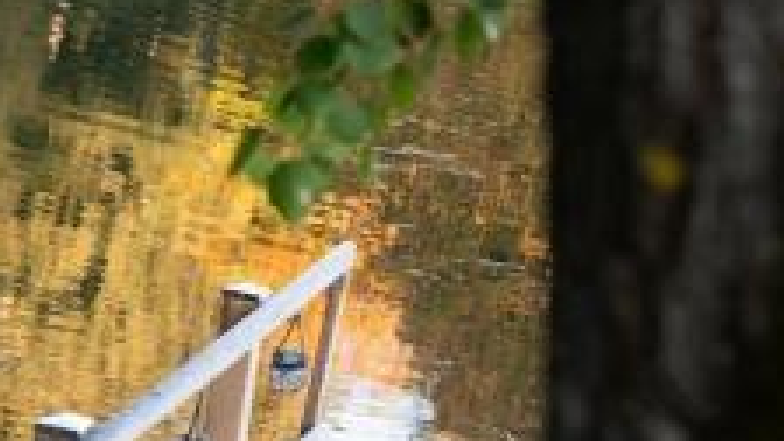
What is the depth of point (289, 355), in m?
16.65
